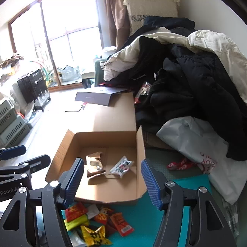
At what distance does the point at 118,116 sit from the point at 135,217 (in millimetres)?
364

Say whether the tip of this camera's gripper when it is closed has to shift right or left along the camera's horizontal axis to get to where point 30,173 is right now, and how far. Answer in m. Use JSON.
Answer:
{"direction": "left", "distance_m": 0.090}

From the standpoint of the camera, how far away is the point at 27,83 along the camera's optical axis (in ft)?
3.81

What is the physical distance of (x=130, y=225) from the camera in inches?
9.20

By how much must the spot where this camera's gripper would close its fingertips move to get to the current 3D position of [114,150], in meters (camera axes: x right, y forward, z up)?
(-0.022, 0.319, -0.061)

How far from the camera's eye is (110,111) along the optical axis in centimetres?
47.8

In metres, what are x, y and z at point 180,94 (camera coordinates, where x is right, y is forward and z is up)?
(0.165, 0.300, 0.083)

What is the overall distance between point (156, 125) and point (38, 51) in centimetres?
336.5

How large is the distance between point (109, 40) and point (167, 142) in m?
1.53

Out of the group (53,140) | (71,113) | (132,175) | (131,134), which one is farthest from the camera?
(71,113)

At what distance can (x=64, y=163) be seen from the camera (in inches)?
12.69

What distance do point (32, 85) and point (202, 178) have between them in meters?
1.93

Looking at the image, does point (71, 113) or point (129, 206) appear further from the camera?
point (71, 113)

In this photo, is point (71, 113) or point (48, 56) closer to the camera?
point (71, 113)

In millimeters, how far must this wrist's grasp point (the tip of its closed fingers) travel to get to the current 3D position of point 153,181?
57

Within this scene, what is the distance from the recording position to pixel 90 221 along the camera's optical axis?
245 mm

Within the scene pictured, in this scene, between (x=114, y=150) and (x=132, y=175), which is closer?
(x=132, y=175)

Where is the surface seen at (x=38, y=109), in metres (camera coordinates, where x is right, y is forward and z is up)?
(-1.282, 1.419, 0.235)

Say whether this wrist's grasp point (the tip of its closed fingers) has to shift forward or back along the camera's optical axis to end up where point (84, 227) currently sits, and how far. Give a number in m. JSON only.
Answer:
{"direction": "forward", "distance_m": 0.078}

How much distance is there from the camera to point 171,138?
1.154 ft

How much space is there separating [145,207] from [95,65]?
1087mm

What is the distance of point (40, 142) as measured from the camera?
1017 millimetres

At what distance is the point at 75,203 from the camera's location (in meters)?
0.28

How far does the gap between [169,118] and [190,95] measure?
9.9 cm

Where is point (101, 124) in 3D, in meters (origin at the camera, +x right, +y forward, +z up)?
(-0.082, 0.433, -0.003)

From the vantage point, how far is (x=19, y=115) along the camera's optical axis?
1.00 m

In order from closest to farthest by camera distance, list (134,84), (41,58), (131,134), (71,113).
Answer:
(131,134) → (134,84) → (71,113) → (41,58)
